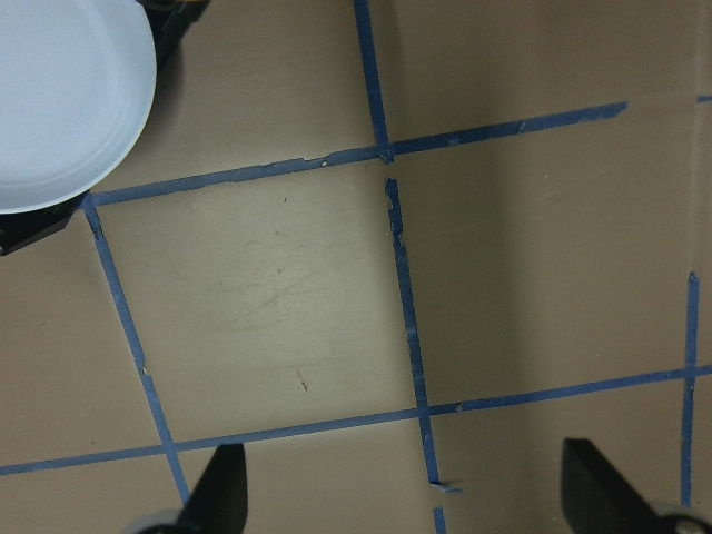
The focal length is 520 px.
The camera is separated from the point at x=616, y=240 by 42 centimeters.
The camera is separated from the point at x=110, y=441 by 48 centimeters.
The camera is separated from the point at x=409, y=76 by 38 centimeters.
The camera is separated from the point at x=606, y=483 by 12 centimeters.
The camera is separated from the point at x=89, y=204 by 41 centimeters.
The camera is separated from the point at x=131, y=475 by 49 centimeters.
